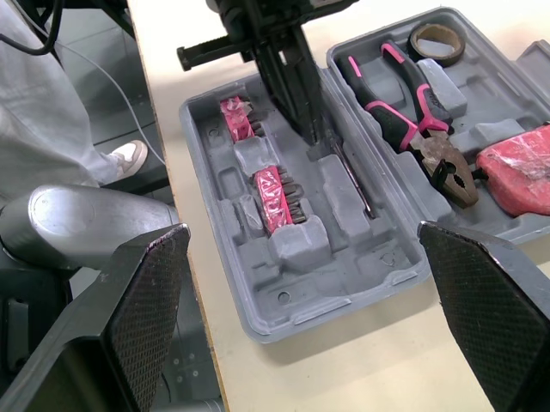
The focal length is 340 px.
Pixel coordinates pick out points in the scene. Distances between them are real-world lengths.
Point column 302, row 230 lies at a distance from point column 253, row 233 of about 34 mm.
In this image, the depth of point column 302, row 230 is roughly 217 mm.
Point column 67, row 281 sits 335 mm from the camera.
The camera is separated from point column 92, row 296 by 62 mm.
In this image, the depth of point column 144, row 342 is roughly 68 mm.
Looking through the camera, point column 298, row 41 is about 200 mm away.
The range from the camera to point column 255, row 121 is 270 mm.
